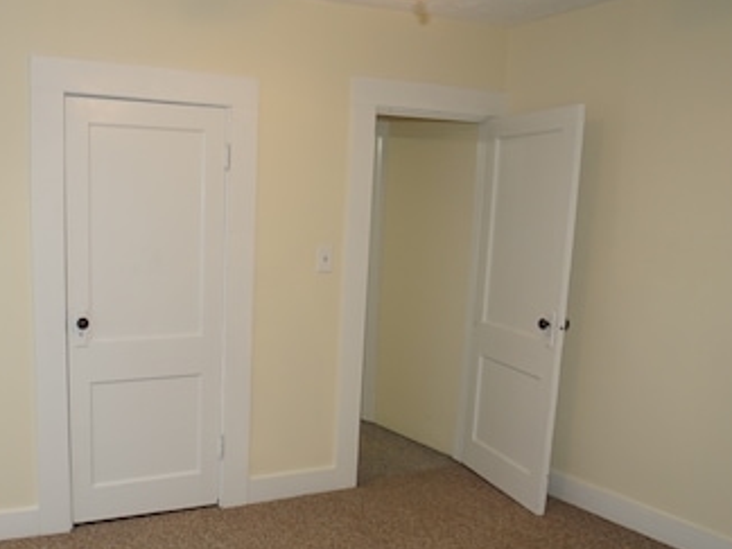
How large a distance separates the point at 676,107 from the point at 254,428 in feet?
7.93

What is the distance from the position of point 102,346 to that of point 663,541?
275 cm

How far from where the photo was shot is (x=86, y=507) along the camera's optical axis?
9.79 feet

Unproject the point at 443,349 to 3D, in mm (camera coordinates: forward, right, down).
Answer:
(4534, 460, 485)

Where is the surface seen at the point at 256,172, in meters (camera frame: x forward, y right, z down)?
(3.35, -0.54, -0.48)

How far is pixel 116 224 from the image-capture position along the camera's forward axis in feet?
9.87

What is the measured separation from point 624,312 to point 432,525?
1388mm

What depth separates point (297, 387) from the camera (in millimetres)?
3579

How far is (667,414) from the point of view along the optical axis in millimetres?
3491

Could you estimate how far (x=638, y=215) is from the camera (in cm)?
365

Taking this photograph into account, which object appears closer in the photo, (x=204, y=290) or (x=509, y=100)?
(x=204, y=290)

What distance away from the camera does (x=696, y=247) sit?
11.2ft

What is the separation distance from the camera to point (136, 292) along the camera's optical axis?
308 centimetres

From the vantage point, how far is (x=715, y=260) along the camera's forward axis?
11.0 feet

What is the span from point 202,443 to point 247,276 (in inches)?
34.2

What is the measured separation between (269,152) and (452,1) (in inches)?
43.8

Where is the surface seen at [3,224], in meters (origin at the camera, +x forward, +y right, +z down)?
(2.71, -1.52, -0.22)

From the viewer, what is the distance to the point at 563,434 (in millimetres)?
3922

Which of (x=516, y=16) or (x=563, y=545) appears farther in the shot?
(x=516, y=16)

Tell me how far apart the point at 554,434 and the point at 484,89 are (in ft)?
6.31
